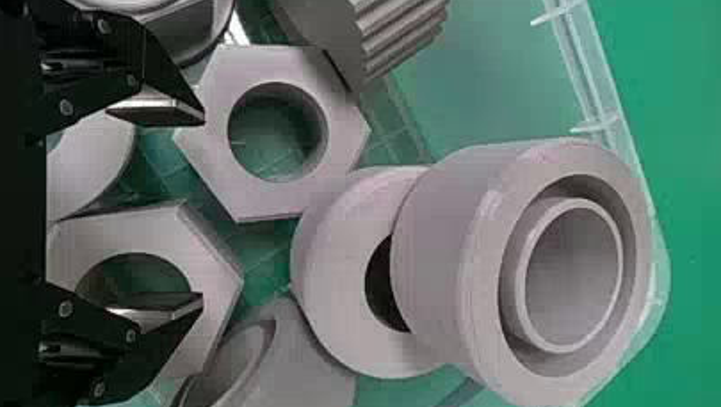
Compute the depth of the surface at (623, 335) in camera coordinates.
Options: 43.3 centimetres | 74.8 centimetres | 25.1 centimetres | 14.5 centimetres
14.5 centimetres
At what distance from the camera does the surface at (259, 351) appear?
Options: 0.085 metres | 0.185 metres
0.185 metres
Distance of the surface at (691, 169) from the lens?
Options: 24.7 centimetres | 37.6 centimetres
37.6 centimetres
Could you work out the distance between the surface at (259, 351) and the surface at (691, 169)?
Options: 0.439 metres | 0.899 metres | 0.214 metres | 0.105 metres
0.439 metres
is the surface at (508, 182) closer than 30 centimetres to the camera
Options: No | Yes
Yes
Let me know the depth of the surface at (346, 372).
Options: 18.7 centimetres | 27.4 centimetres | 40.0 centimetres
18.7 centimetres
